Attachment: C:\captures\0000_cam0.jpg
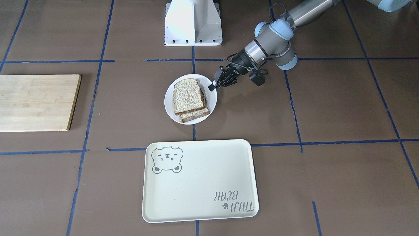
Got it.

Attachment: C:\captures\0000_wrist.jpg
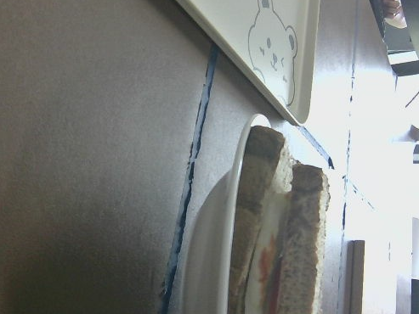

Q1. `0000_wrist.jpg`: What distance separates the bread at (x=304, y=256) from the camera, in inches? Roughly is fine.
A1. 7

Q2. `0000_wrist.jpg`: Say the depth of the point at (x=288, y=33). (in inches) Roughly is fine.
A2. 16

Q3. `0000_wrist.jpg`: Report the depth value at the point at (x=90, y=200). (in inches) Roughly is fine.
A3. 8

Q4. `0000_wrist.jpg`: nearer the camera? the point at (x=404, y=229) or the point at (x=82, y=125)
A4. point at (x=82, y=125)

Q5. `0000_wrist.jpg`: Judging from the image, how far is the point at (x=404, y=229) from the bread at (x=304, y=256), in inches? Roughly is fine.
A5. 39

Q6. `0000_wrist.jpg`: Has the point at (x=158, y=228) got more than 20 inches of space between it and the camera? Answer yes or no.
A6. no

